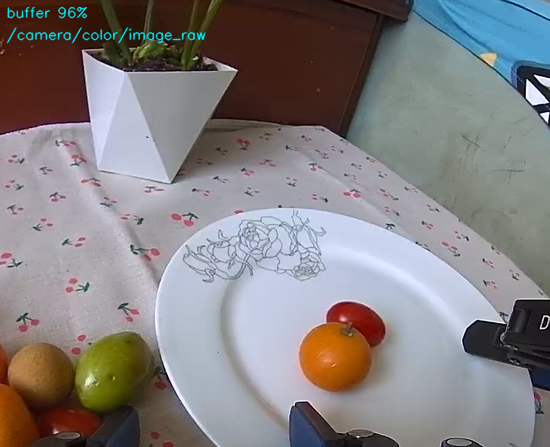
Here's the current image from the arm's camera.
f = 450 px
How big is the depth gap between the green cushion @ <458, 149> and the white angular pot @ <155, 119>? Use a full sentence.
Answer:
Along the optical axis, the green cushion @ <458, 149> is offset behind the white angular pot @ <155, 119> by 15.0 centimetres.
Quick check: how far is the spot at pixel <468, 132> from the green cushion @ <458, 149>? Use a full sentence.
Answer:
The straight-line distance between the spot at pixel <468, 132> and the green cushion @ <458, 149> is 2.1 centimetres.
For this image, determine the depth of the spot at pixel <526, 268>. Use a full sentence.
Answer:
Measured from the camera, the spot at pixel <526, 268> is 37.7 centimetres away.
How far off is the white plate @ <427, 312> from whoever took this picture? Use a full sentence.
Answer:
As far as I can tell, the white plate @ <427, 312> is 24.0 centimetres from the camera.
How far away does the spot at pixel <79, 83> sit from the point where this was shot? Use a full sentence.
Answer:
The distance between the camera and the spot at pixel <79, 83> comes out to 32.4 centimetres.
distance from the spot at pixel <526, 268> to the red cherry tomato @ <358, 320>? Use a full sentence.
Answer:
The distance of the spot at pixel <526, 268> from the red cherry tomato @ <358, 320> is about 26.3 centimetres.
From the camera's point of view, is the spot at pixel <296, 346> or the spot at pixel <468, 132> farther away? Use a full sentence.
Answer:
Ranking the spot at pixel <468, 132> and the spot at pixel <296, 346> by depth, the farther comes out as the spot at pixel <468, 132>.
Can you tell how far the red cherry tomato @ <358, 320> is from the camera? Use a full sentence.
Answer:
The camera is separated from the red cherry tomato @ <358, 320> by 20.3 centimetres.
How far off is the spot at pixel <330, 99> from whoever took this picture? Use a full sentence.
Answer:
The camera is separated from the spot at pixel <330, 99> by 48.6 centimetres.
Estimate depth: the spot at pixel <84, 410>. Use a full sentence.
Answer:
The spot at pixel <84, 410> lies at roughly 13.8 centimetres from the camera.
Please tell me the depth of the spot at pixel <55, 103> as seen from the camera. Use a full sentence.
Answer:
From where the picture was taken, the spot at pixel <55, 103> is about 32.1 centimetres away.
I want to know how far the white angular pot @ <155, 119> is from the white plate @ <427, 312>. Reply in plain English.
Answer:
Straight-line distance, the white angular pot @ <155, 119> to the white plate @ <427, 312>: 20.2 centimetres.
